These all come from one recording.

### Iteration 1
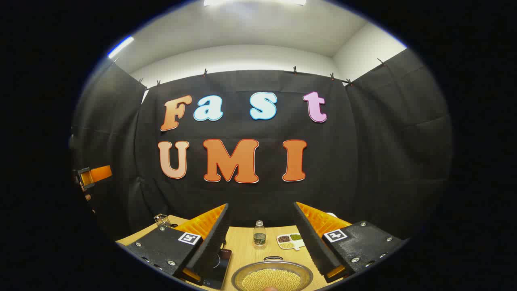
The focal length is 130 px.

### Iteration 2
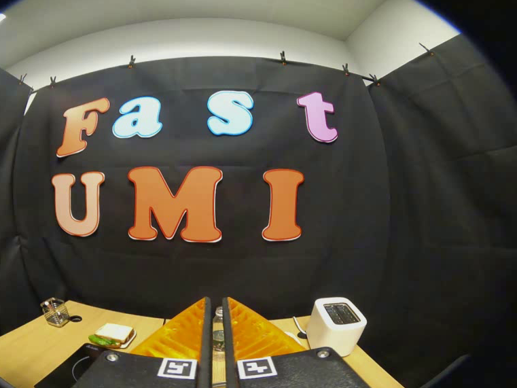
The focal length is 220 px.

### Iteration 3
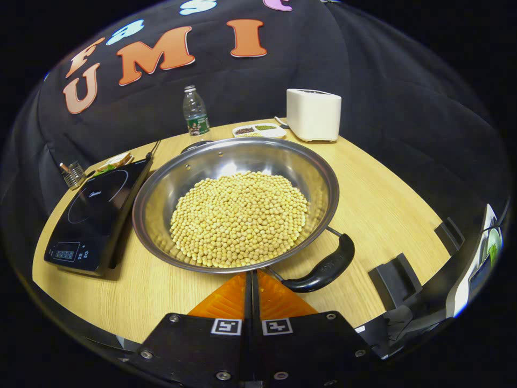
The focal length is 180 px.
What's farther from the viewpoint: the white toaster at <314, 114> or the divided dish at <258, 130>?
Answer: The divided dish.
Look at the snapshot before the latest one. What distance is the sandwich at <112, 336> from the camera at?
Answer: 39.1 centimetres.
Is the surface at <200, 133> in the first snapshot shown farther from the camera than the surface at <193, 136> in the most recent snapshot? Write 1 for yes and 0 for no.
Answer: 1
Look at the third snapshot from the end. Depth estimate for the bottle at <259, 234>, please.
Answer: 44.2 centimetres.
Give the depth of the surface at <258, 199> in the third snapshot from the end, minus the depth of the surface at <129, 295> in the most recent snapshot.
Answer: 63.3 centimetres.
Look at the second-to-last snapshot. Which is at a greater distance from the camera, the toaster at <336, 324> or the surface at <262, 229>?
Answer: The surface at <262, 229>.
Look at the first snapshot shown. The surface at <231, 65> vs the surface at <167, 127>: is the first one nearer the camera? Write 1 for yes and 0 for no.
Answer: 0
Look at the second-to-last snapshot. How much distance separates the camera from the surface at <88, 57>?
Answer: 79.0 centimetres.
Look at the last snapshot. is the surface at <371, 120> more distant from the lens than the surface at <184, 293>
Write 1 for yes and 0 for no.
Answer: 1
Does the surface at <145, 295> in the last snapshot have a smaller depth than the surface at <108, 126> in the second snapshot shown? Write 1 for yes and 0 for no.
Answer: 1
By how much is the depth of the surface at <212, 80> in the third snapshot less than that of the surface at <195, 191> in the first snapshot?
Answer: 16.5 centimetres.
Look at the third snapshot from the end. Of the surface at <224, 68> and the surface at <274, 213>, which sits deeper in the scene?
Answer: The surface at <224, 68>.
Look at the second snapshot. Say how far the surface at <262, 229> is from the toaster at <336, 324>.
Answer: 46.7 centimetres.
